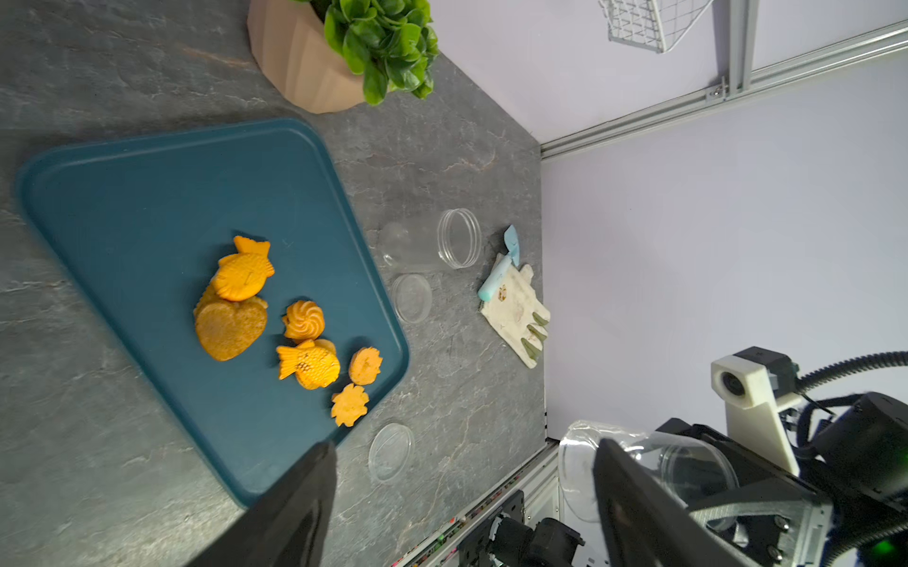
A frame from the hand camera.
In the left-right direction, the heart at 228,323 is displaced from the claw by 18 centimeters left.
In the left-right direction, the teal tray at 140,207 is displaced from the claw by 24 centimeters left.
Measured along the approach axis, the fingertips are short of the heart at 228,323 by 15 centimeters.
